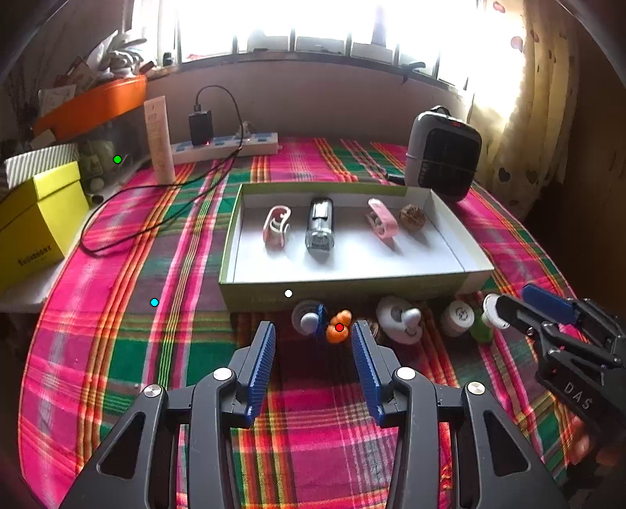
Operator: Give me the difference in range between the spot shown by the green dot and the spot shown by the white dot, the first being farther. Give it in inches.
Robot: 7.2 inches
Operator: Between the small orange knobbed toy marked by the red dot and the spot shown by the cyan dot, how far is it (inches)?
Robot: 6.2 inches
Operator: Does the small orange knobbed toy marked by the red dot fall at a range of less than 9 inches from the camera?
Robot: yes
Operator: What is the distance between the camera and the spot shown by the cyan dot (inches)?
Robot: 6.9 inches
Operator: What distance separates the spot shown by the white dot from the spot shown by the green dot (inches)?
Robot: 19.7 inches
